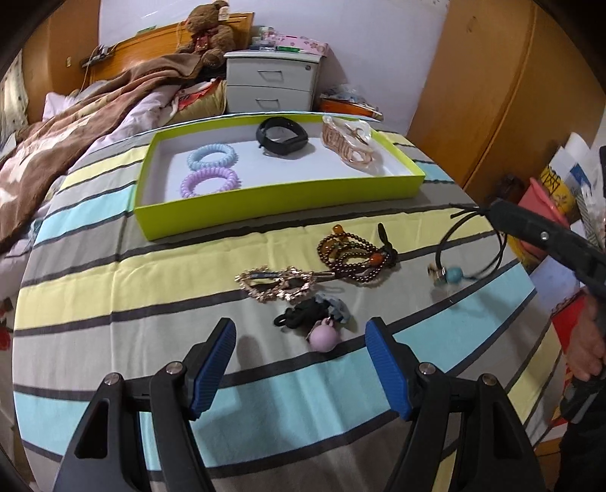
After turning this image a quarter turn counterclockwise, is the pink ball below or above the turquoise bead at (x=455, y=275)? Below
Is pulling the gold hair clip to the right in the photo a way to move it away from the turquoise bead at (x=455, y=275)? No
